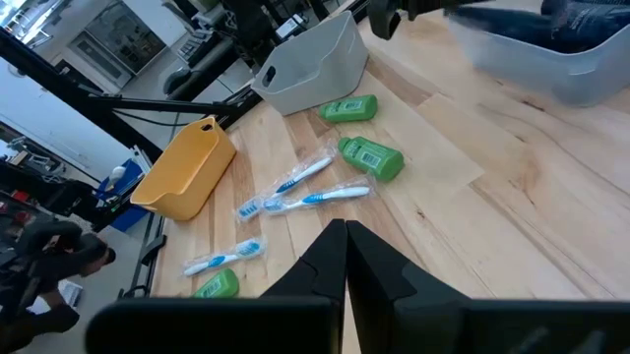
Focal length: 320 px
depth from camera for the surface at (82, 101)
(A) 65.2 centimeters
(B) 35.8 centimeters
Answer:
(A) 65.2 centimeters
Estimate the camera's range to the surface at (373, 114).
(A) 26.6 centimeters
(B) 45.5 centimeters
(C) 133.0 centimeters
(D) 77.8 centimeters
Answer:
(B) 45.5 centimeters
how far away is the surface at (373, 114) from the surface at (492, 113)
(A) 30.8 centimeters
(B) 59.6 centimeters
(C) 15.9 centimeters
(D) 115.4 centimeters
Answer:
(C) 15.9 centimeters
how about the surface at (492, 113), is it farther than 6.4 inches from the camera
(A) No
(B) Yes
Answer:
(B) Yes
